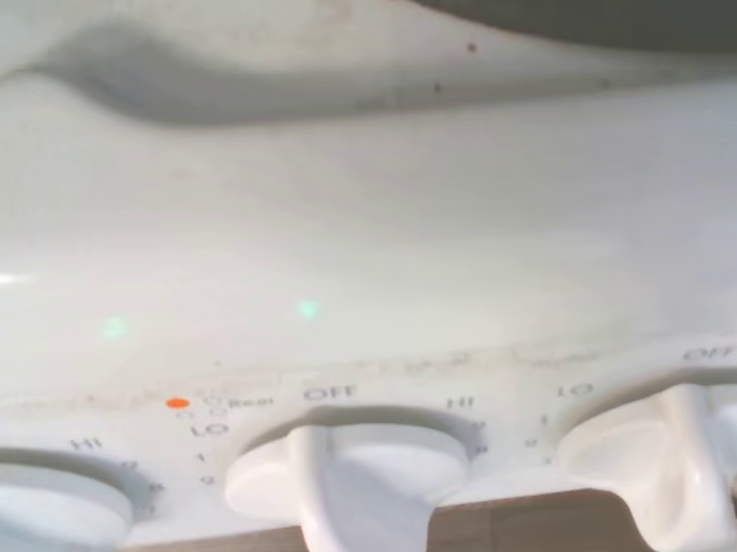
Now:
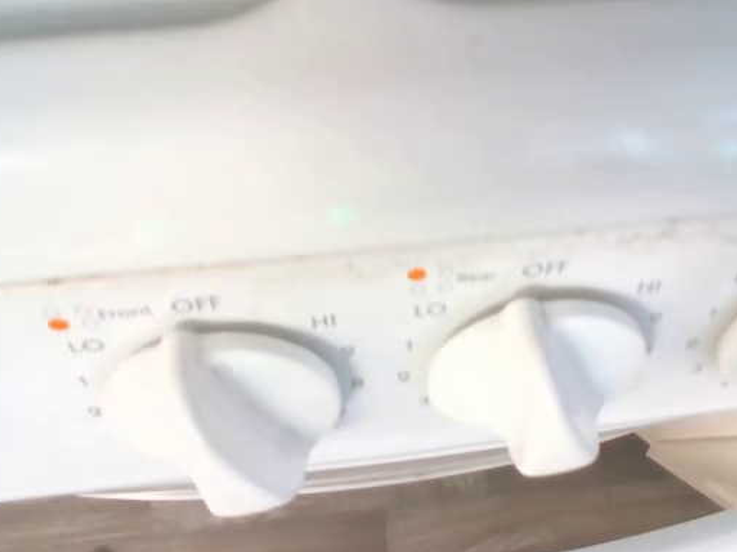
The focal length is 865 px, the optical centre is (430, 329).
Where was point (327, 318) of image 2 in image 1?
[90, 440]
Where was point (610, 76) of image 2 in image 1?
[349, 216]
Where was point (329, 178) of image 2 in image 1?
[20, 331]
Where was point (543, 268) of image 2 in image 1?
[327, 393]
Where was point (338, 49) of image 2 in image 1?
[13, 188]
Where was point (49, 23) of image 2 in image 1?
out of view
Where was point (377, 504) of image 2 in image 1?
hidden
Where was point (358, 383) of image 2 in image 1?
[156, 487]
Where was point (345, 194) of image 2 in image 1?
[45, 345]
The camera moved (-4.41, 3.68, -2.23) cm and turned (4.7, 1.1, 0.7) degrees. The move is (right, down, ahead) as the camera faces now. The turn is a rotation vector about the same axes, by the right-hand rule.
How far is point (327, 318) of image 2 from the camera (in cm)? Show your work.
Same point in image 1: (90, 440)
Lens distortion: small
Corrected for the turn = (90, 440) rotated by (-4.7, -1.1, -0.7) degrees = (67, 519)
Parallax in x = 67 - 327 = -260 px
Pixels from centre = 67 - 430 = -363 px
Depth = (focal length × move right - pixels from centre × move ahead) / parallax = (865 × (-4.41) - (-363) × (-2.23)) / (-260) = (-3814.65 - 809.49) / (-260) = -4624.14 / (-260) = 17.8 cm
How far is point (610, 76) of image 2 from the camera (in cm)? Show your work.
Same point in image 1: (349, 216)
Lens distortion: small
Corrected for the turn = (349, 216) rotated by (-4.7, -1.1, -0.7) degrees = (332, 288)
Parallax in x = 332 - 610 = -278 px
Pixels from centre = 332 - 430 = -98 px
Depth = (focal length × move right - pixels from centre × move ahead) / parallax = (865 × (-4.41) - (-98) × (-2.23)) / (-278) = (-3814.65 - 218.54) / (-278) = -4033.19 / (-278) = 14.5 cm
